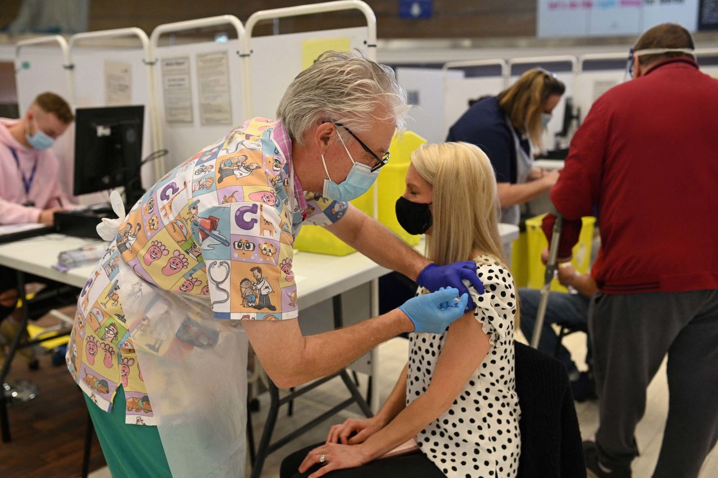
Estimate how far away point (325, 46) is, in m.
2.252
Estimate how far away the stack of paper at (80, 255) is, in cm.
216.4
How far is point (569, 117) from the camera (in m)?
5.166
